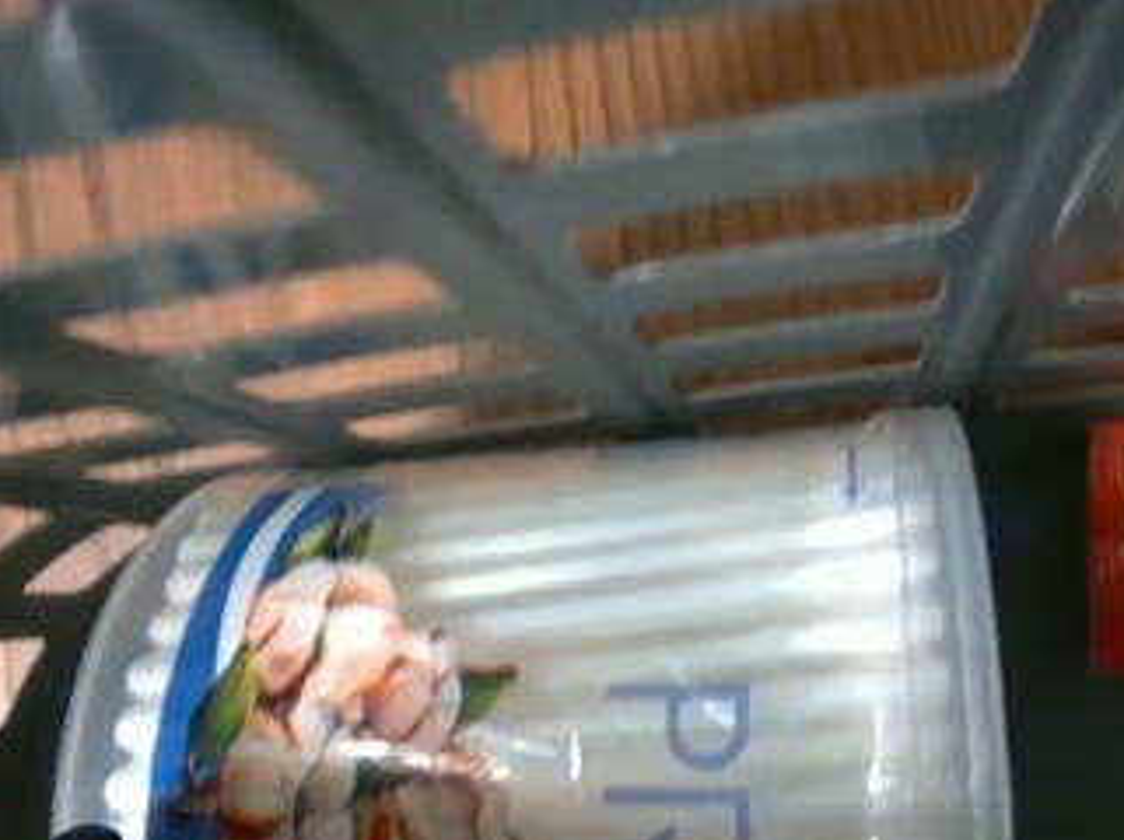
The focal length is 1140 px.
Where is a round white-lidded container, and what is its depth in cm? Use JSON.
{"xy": [540, 750], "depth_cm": 9.2}
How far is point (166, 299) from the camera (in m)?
0.073
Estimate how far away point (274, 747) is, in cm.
9.8
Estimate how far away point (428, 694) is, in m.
0.096
